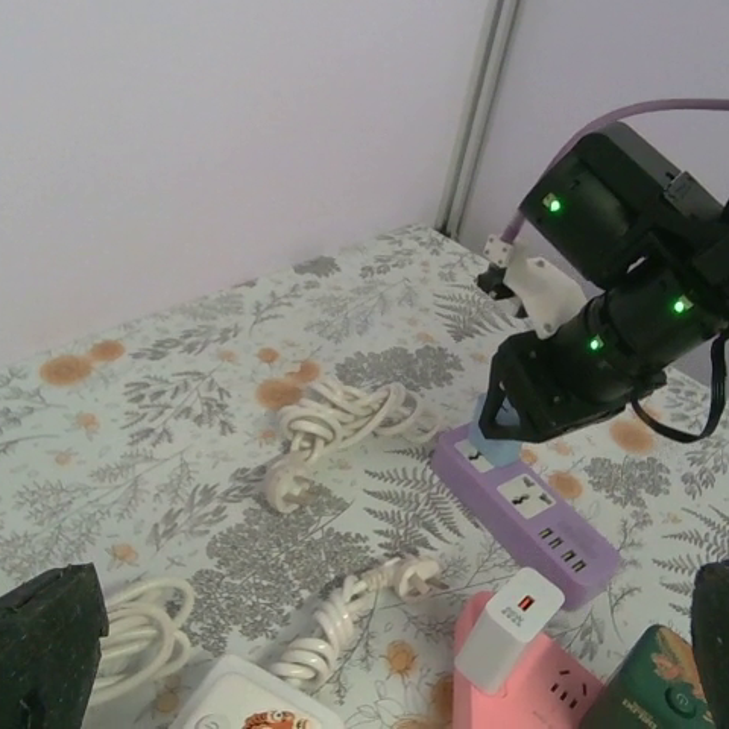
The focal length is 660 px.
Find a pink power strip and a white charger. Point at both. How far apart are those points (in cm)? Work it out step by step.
Pink power strip: pixel (545, 697), depth ≈ 36.4 cm
White charger: pixel (523, 606), depth ≈ 34.9 cm
Difference across the image ≈ 5.9 cm
Depth difference = 36.4 - 34.9 = 1.5 cm
Total distance = sqrt(difference across the image^2 + depth difference^2) = sqrt(5.9^2 + 1.5^2) = 6.1 cm
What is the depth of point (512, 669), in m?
0.347
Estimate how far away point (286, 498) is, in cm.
47.9
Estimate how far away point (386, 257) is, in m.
0.800
